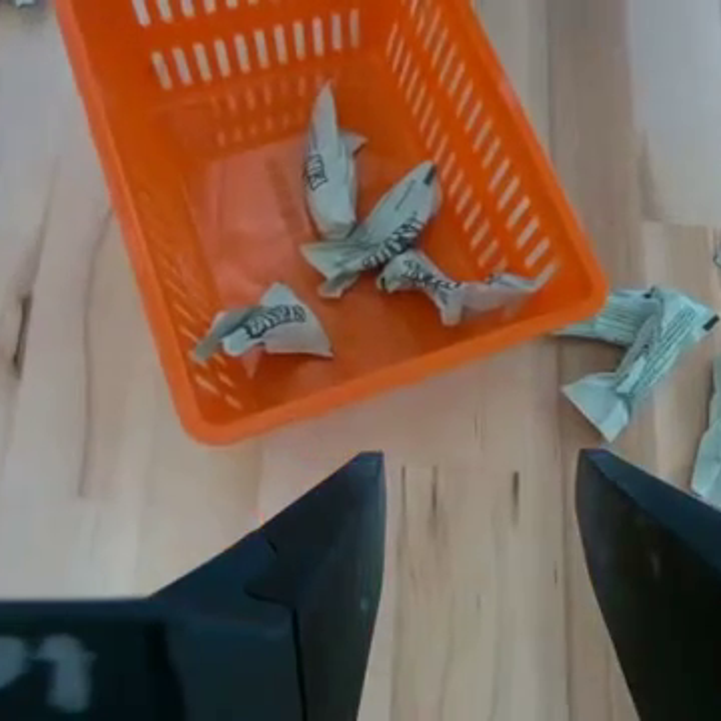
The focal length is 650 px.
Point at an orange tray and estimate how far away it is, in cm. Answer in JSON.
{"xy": [205, 71], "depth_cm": 22.8}
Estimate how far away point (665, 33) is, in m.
0.279
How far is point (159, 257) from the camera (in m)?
0.165
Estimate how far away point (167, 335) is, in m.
0.152
